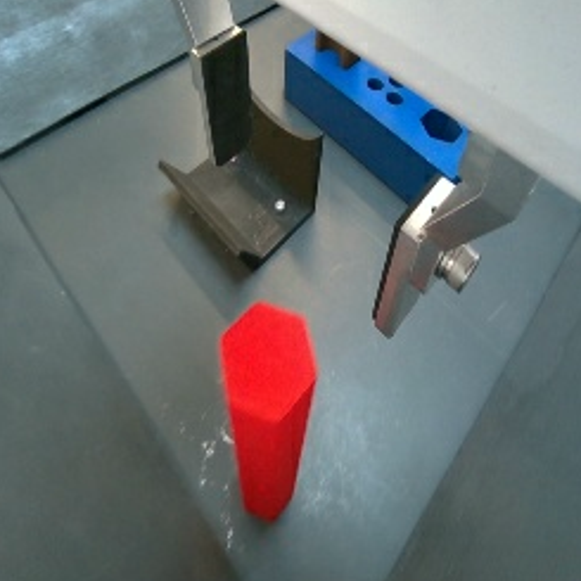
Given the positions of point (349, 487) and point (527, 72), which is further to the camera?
point (349, 487)

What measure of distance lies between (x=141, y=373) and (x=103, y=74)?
1.017 feet

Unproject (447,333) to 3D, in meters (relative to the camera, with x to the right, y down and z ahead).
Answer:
(0.142, 0.029, 0.336)

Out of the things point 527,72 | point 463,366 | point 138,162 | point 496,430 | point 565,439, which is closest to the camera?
point 527,72

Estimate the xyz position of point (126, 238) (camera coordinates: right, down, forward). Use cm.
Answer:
(-16.2, -3.9, 36.3)

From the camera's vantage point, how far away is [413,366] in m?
0.319

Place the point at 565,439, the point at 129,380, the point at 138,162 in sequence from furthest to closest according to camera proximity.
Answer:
1. the point at 138,162
2. the point at 129,380
3. the point at 565,439

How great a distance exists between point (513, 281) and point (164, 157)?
0.381 metres

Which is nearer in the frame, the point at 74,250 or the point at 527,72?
the point at 527,72

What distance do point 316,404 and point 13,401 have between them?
0.680ft

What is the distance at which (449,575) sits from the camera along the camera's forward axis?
0.727 feet

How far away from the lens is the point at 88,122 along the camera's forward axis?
437mm

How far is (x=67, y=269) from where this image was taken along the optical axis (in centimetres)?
34.3

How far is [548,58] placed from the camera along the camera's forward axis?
0.059 m

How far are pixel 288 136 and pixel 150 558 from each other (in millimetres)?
284

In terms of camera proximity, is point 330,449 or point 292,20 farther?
point 292,20

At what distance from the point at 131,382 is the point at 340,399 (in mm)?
170

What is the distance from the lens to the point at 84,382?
0.868 feet

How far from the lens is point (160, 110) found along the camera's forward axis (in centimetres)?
45.3

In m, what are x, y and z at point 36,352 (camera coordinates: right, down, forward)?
(-0.181, 0.033, 0.259)

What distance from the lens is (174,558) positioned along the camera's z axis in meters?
0.217

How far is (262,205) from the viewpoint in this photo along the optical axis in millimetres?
383

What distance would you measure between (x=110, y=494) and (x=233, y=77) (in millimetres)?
192
